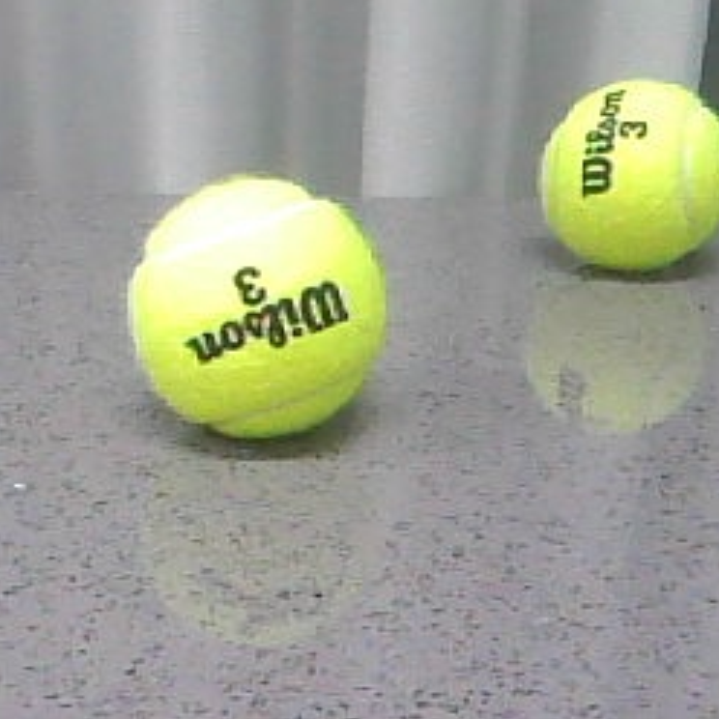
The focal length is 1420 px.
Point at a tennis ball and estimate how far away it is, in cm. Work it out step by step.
Pixel: (259, 279)
Opposite edges: (256, 178), (256, 436)
Apparent span = 436 - 178 = 258 px
Physical span ≈ 6.6 cm
Depth = focal length · physical span / apparent span = 1420 · 6.6 / 258 = 36.3 cm
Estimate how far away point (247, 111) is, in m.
0.642
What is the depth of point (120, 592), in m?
0.308
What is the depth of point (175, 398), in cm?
36.9
